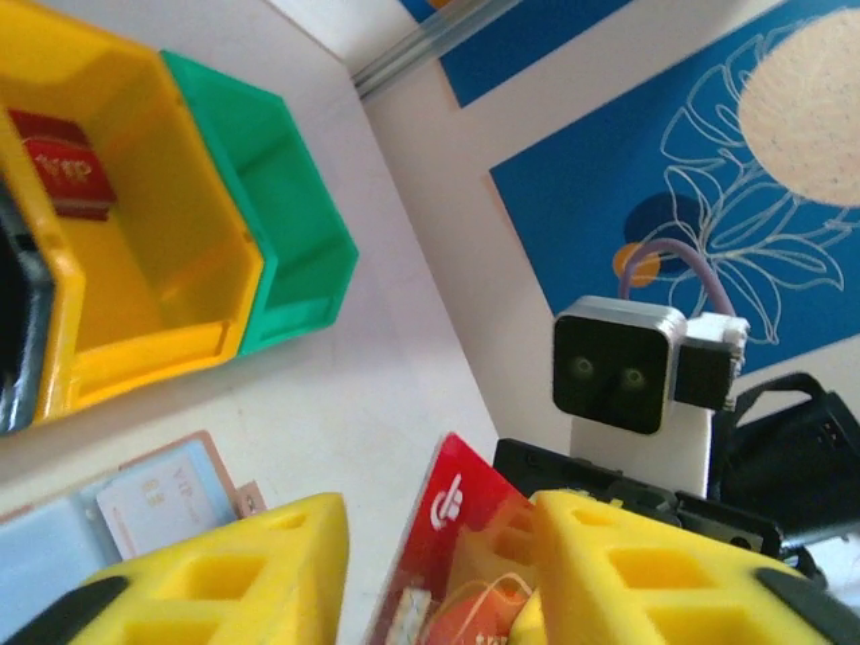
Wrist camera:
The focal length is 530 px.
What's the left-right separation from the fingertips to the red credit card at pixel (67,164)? 8.2 inches to the left
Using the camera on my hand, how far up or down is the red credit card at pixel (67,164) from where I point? 0.9 inches up
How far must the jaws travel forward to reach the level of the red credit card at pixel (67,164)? around 9.2 inches
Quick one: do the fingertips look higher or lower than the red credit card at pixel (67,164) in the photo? lower
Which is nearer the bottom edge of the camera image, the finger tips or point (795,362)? the finger tips
